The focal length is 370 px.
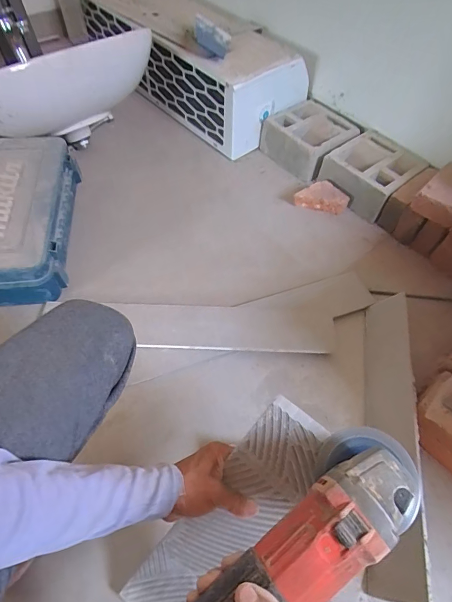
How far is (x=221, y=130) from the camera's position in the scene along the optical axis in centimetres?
105.7

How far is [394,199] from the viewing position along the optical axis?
879 mm

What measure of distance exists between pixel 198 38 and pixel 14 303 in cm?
84.0

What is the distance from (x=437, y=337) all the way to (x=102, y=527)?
0.744 metres

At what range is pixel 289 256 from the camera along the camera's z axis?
0.881 meters

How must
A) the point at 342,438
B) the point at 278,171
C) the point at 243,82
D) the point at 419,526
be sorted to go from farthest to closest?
1. the point at 278,171
2. the point at 243,82
3. the point at 419,526
4. the point at 342,438

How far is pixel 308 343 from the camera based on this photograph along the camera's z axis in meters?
0.750

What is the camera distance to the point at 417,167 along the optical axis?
0.938m

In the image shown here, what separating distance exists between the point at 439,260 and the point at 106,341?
807 millimetres

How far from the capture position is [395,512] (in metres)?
0.299

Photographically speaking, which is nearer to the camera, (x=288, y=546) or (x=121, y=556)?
(x=288, y=546)

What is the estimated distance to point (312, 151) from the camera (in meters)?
0.994

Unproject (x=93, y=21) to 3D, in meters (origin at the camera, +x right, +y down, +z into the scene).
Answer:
(-0.433, -0.912, 1.196)

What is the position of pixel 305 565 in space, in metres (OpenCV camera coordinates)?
(0.059, 0.199, 0.274)

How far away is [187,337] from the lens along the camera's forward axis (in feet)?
2.400

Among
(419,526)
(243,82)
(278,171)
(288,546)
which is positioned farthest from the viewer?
(278,171)

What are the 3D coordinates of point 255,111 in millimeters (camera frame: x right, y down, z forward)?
(83, -534, 1031)

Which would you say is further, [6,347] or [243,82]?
[243,82]

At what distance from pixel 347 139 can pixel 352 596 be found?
99.4 cm

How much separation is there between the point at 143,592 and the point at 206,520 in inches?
6.42

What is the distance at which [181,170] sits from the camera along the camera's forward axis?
1.068 m

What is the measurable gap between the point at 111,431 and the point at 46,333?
31.7 cm
